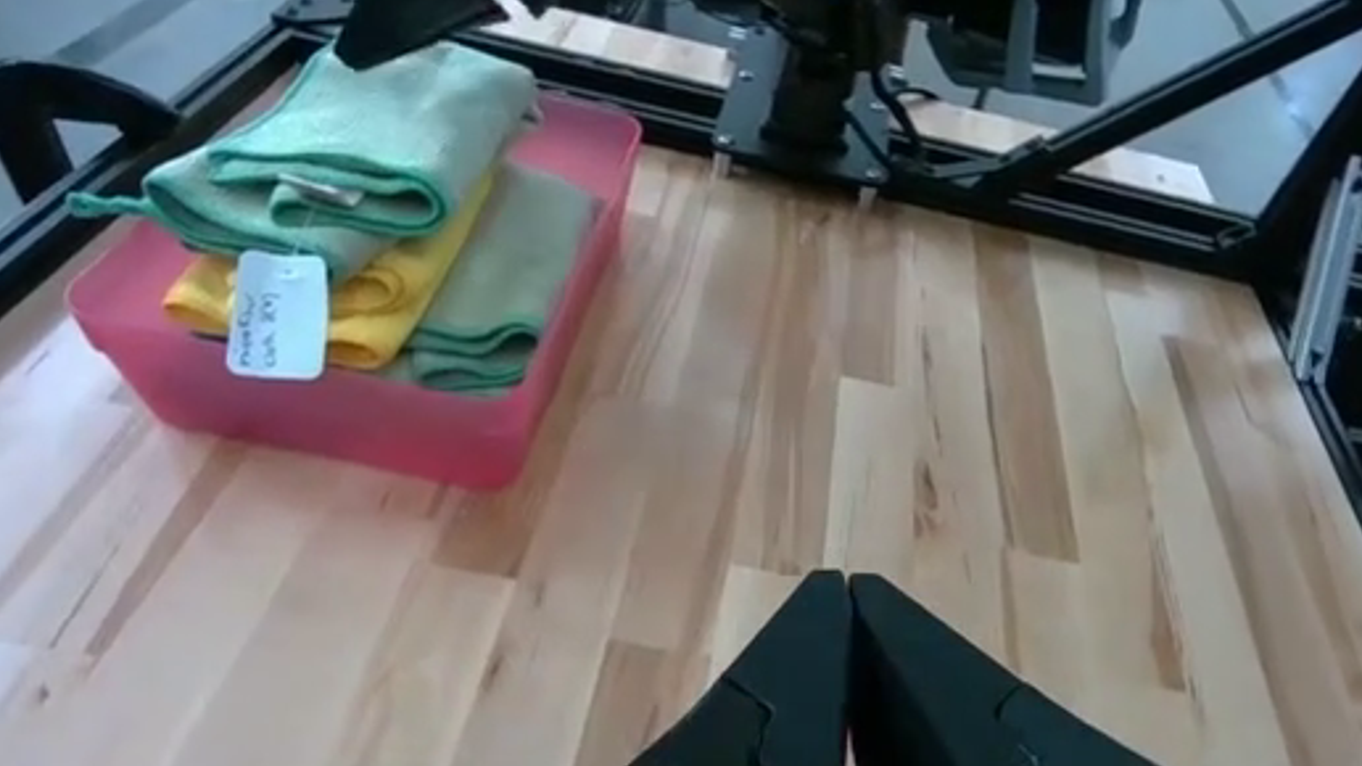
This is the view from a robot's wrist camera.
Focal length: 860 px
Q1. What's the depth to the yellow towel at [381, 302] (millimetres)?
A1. I'd estimate 366mm.

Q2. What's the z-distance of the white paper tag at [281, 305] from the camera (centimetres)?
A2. It's about 32.8cm away.

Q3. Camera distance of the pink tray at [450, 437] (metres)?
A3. Somewhere near 0.361m.

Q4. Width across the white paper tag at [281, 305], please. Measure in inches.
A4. Approximately 1.4in.

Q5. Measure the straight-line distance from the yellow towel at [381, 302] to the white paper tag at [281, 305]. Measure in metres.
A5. Approximately 0.045m.

